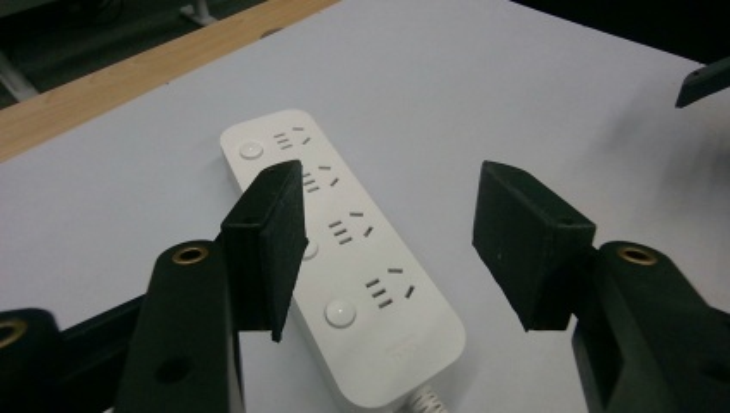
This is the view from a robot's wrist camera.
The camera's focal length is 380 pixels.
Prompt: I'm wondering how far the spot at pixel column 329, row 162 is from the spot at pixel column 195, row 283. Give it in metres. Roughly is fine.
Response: 0.18 m

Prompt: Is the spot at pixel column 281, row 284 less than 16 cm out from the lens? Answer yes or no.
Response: yes

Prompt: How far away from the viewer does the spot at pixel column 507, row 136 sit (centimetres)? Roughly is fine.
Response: 32 cm

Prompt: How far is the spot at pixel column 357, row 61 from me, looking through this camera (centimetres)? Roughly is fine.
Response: 38 cm

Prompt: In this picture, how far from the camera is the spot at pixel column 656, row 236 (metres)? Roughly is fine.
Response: 0.26 m

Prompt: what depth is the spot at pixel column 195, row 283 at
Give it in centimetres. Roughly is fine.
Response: 7 cm

